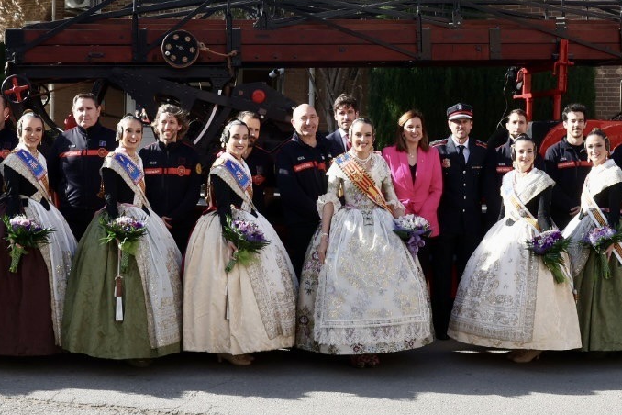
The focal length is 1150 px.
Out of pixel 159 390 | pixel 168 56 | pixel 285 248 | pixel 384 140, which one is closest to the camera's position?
pixel 159 390

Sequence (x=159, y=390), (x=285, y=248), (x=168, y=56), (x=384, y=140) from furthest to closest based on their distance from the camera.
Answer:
(x=384, y=140)
(x=168, y=56)
(x=285, y=248)
(x=159, y=390)

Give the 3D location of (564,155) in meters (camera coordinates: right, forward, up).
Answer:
(1.82, 8.17, 0.37)

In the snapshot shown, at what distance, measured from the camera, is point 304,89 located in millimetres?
18739

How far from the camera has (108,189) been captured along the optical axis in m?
7.38

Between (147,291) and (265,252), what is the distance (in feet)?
2.55

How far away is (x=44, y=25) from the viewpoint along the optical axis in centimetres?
977

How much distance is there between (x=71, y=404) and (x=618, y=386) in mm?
3175

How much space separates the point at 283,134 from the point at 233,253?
3.11m

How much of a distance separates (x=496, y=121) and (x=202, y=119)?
6.12m

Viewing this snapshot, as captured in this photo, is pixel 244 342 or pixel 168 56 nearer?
pixel 244 342

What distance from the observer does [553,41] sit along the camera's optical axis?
10.2 metres

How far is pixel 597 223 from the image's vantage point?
7.54 metres

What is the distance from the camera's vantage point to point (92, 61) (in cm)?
977

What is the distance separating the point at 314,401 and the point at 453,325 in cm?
156

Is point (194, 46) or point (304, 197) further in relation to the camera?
point (194, 46)

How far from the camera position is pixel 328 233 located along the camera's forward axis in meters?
7.45

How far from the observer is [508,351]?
25.1 ft

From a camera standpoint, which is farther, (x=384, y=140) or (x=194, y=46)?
(x=384, y=140)

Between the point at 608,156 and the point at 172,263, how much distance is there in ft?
9.96

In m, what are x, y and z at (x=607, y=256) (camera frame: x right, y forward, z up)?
(1.95, 7.51, -0.32)

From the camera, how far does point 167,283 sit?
7.27 metres

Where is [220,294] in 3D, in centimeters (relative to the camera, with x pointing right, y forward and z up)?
(-56, 725, -54)
